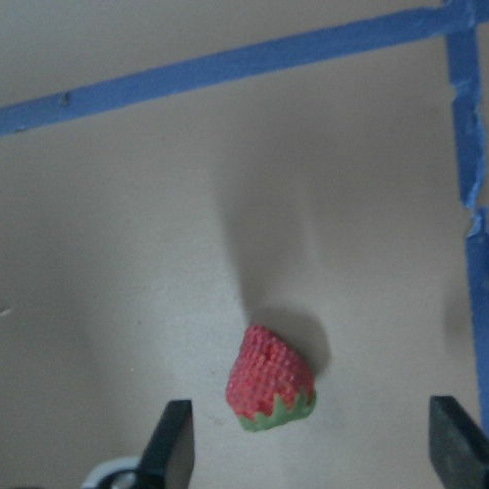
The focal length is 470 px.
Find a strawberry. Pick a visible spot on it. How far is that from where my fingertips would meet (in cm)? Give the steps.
Where the fingertips would meet: pixel (309, 416), depth ≈ 16.0 cm
Strawberry: pixel (270, 387), depth ≈ 19.7 cm
Ahead = object depth - fingertip depth = 19.7 - 16.0 = 3.7 cm
Right of the fingertips ≈ -1.3 cm
Down from the fingertips ≈ 0.1 cm
Distance = √(ahead² + right² + down²) = √(3.7² + (-1.3)² + 0.1²) = 3.9 cm
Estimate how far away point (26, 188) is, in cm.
20.9
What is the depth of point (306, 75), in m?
0.186
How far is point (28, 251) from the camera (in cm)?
21.6
